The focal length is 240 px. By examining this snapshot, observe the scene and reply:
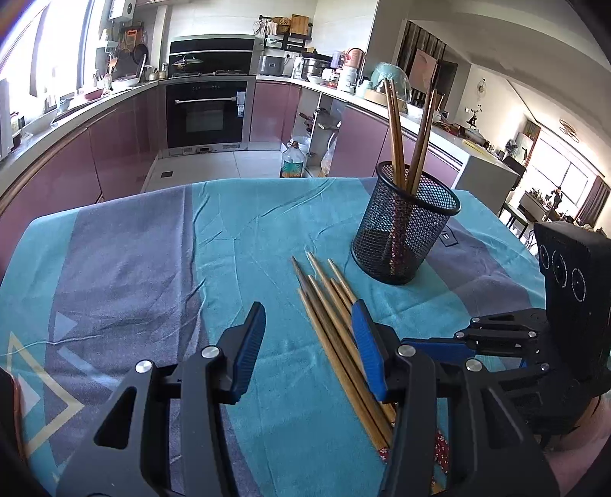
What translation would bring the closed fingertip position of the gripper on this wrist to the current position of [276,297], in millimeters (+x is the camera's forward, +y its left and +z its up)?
(52, 25, -6)

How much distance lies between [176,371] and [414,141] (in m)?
0.916

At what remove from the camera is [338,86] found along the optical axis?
4.638 ft

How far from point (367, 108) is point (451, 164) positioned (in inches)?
20.91

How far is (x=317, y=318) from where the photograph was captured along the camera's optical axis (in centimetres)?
17.5

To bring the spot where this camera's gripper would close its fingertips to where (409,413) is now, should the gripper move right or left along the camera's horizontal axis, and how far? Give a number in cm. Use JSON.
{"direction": "right", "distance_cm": 2.7}

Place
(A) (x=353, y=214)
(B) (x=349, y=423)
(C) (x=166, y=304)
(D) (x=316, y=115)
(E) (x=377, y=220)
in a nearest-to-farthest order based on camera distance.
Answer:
(B) (x=349, y=423) < (C) (x=166, y=304) < (E) (x=377, y=220) < (A) (x=353, y=214) < (D) (x=316, y=115)

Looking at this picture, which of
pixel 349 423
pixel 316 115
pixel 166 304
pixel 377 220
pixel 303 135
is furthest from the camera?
pixel 303 135

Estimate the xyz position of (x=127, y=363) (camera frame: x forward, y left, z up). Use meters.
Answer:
(0.110, 0.123, -0.080)

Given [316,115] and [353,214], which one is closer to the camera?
[353,214]

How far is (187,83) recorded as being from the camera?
1.426m

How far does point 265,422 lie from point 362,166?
1.144 meters

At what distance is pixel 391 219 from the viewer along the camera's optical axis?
0.604 feet

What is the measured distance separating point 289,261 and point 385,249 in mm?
87

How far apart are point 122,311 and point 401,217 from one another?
9.23 inches

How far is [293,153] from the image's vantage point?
1611 millimetres

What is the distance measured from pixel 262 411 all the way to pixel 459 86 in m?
4.650

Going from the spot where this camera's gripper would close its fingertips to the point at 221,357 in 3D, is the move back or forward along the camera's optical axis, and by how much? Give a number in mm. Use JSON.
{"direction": "back", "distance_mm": 59}

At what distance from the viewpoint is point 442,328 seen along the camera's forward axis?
185 mm

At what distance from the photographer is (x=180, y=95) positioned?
147.1cm

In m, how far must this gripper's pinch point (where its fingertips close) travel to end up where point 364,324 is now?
0.042

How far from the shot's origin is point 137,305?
5.66 inches

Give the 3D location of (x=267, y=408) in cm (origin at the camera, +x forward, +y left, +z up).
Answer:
(11.8, 2.5, -10.0)

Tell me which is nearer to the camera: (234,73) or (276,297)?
(276,297)

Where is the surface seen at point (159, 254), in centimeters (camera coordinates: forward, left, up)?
(18.5, 13.6, -0.8)

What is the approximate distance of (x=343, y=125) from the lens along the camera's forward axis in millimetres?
1180

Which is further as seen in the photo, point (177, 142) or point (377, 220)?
point (177, 142)
